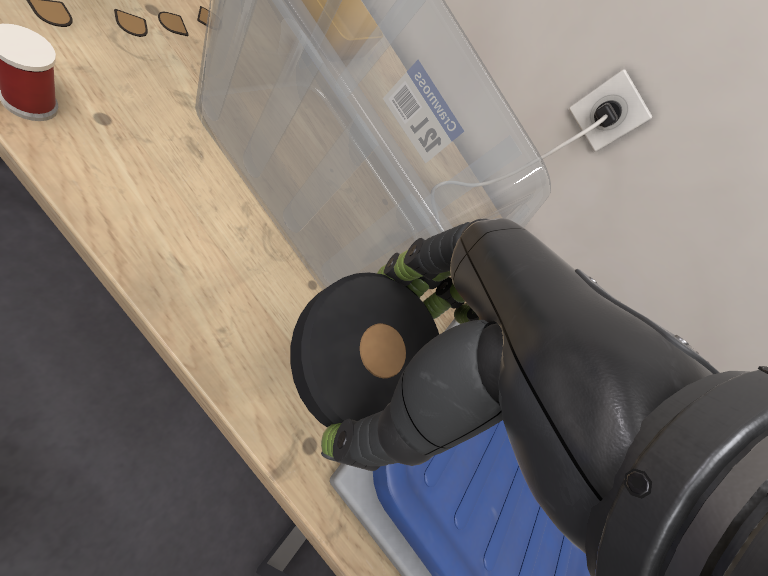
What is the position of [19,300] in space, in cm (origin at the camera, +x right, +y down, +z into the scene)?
(-86.2, 3.0, 85.9)

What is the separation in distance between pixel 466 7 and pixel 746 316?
2.263 feet

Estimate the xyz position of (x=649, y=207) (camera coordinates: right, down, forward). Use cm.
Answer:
(43.8, -13.3, 59.9)

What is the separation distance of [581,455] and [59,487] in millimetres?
1120

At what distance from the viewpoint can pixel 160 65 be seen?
374 millimetres

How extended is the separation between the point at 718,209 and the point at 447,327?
457 mm

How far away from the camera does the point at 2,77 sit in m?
0.258

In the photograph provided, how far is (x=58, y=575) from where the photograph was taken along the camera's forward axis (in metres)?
0.752

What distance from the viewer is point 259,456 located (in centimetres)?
30.6

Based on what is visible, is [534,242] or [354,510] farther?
[354,510]

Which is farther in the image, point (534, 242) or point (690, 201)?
point (690, 201)

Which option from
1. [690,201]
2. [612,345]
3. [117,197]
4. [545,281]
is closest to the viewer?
[612,345]

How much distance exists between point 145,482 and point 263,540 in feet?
1.150

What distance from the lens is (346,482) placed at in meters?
0.328

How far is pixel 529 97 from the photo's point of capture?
2.030 ft

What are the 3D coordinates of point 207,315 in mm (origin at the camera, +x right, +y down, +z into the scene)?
(-155, 24, 319)

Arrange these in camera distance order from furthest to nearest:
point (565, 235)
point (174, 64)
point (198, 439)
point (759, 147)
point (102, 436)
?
point (198, 439) → point (102, 436) → point (565, 235) → point (759, 147) → point (174, 64)

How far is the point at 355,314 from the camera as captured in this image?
188 millimetres

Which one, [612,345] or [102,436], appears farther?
[102,436]

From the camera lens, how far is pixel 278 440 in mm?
319

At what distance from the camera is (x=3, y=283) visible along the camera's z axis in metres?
0.852

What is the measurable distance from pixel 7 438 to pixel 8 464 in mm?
53

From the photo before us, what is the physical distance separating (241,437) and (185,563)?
2.864 ft
